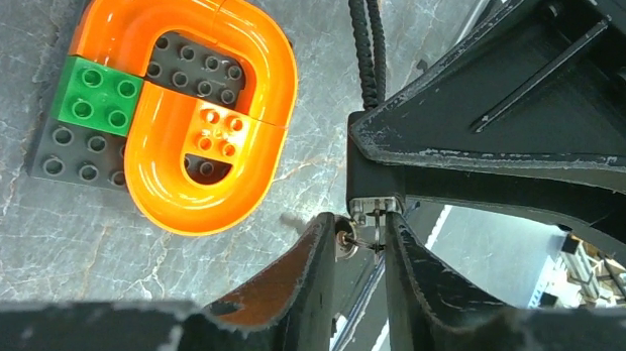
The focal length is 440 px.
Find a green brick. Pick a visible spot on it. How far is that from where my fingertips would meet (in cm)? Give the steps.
Where the fingertips would meet: pixel (358, 219), depth ≈ 14.9 cm
Green brick: pixel (97, 97), depth ≈ 21.1 cm
Forward = object depth - fingertip depth = 21.1 - 14.9 = 6.2 cm
Right of the fingertips ≈ -12.8 cm
Down from the fingertips ≈ -5.1 cm
Total distance = √(forward² + right² + down²) = √(6.2² + (-12.8)² + (-5.1)²) = 15.1 cm
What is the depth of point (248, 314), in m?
0.068
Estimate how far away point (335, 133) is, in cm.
36.5
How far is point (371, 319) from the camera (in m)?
0.436
